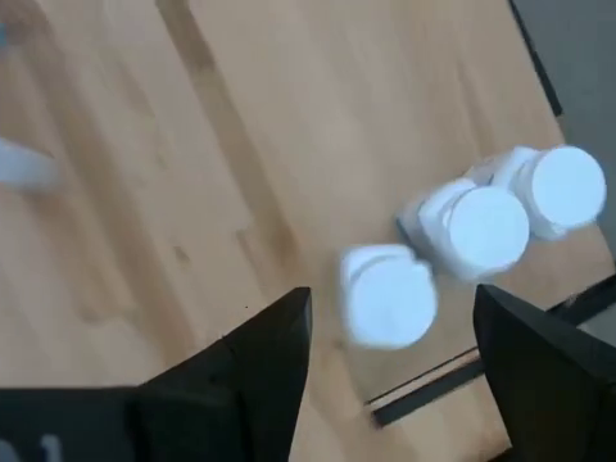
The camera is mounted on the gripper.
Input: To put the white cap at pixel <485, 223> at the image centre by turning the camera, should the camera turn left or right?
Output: Right
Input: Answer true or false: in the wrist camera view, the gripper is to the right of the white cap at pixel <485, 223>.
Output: False
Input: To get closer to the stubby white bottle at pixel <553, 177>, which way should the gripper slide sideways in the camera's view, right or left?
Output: Right
